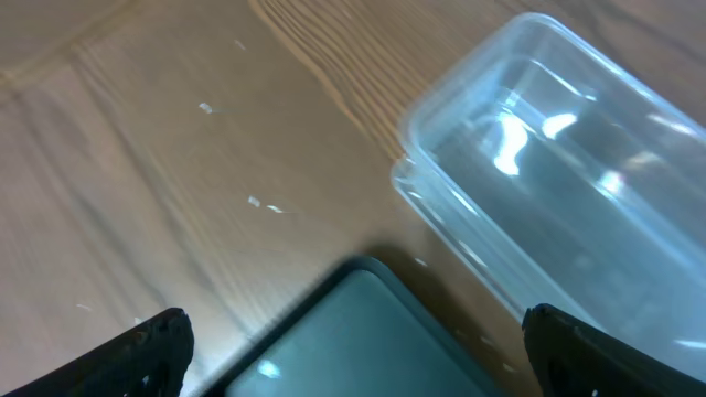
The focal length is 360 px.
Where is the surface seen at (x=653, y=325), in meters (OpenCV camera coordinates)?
(0.232, 0.098, 0.276)

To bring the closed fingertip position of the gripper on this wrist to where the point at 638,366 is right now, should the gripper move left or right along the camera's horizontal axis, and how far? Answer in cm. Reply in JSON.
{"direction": "right", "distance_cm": 4.9}

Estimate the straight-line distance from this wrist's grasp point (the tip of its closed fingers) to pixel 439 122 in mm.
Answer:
199

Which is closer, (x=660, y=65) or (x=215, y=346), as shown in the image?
(x=215, y=346)

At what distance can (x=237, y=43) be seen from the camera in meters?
0.379

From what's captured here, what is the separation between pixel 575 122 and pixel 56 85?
51.2cm

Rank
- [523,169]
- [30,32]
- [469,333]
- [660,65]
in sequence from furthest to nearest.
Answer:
[30,32], [660,65], [523,169], [469,333]

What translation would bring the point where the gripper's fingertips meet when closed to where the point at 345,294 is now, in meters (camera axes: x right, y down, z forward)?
(-0.007, 0.046, 0.205)

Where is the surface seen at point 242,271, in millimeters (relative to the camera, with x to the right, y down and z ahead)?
(-100, 64, 316)

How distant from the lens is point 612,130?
255 millimetres

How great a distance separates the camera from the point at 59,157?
1.187ft

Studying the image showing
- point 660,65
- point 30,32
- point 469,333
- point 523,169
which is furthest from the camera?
point 30,32

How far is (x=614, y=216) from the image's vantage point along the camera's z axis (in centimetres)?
29.6

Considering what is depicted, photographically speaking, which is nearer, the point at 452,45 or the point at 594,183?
the point at 594,183

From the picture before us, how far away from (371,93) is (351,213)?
0.399ft

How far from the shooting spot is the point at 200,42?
38.3 centimetres

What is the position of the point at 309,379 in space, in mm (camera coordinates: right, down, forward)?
(-37, 145, 286)

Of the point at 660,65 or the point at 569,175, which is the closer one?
the point at 569,175

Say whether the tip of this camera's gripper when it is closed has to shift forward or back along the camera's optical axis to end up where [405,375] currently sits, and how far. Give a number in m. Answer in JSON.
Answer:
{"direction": "forward", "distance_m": 0.186}

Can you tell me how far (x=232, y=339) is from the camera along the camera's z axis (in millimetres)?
302

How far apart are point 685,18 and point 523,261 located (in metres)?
0.294

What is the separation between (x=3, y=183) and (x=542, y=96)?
0.514m

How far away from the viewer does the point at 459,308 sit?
29.3 cm

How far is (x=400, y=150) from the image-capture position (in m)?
0.332

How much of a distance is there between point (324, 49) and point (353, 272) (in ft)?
0.749

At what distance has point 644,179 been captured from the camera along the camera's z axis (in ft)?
0.861

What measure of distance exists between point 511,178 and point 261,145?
232 millimetres
